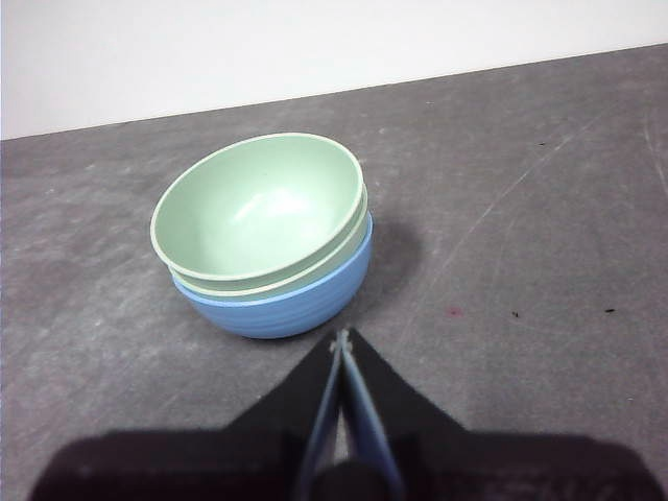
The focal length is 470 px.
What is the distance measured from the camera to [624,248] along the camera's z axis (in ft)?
1.063

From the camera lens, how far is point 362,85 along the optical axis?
0.723m

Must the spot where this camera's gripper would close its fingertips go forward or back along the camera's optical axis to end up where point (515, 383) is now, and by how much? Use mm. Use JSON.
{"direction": "forward", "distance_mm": 120}

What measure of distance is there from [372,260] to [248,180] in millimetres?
113

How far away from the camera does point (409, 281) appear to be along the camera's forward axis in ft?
1.115

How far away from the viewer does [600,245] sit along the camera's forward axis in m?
0.331

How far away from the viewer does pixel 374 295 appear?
1.096ft

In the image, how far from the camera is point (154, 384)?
30.2 centimetres

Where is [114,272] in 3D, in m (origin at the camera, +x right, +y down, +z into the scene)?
(-0.205, 0.022, 0.424)

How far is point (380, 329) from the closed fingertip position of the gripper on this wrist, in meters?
0.175

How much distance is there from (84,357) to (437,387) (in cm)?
24.8

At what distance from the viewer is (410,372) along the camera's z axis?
10.73 inches

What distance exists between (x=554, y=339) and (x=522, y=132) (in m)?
0.297

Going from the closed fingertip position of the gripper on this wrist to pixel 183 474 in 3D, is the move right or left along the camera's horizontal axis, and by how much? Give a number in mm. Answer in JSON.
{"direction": "left", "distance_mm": 17}

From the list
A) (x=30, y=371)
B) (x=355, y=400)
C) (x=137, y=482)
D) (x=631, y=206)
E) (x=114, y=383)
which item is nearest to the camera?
(x=137, y=482)

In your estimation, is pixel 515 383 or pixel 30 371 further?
pixel 30 371

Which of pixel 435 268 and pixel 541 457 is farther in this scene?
pixel 435 268

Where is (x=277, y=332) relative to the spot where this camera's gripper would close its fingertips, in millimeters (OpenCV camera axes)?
(-40, 25, 152)

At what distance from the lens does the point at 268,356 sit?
0.304 meters

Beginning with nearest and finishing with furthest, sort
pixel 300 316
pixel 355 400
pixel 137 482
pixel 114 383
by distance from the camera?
pixel 137 482
pixel 355 400
pixel 300 316
pixel 114 383

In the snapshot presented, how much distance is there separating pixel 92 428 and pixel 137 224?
0.850 ft

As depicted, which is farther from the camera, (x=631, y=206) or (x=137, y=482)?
(x=631, y=206)

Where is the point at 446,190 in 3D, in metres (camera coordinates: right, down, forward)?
(0.096, -0.054, 0.435)

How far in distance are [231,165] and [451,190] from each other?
202 millimetres

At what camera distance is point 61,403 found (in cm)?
30.3

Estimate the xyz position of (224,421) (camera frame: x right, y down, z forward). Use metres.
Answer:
(-0.067, 0.098, 0.269)

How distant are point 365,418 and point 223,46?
2.414 feet
